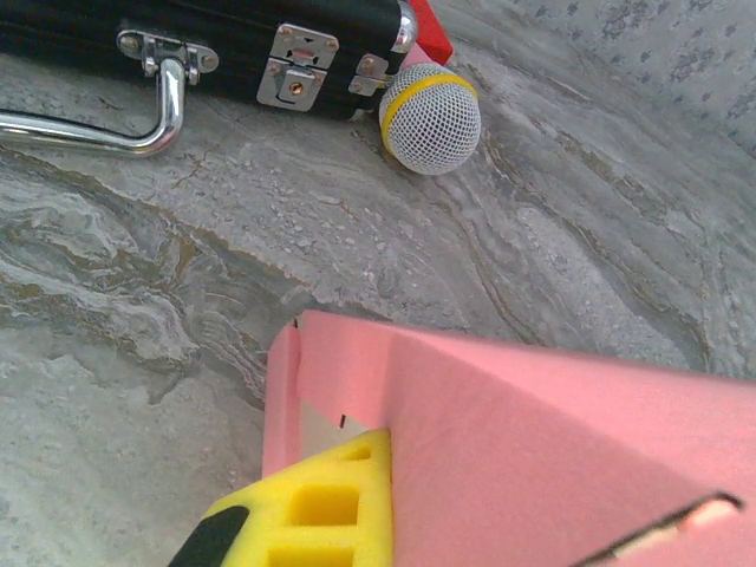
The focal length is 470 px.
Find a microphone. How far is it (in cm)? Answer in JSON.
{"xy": [429, 112], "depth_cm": 21.7}
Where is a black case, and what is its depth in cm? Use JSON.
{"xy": [264, 41], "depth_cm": 18.6}
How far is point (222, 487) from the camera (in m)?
0.141
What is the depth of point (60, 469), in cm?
12.5
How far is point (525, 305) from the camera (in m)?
0.247
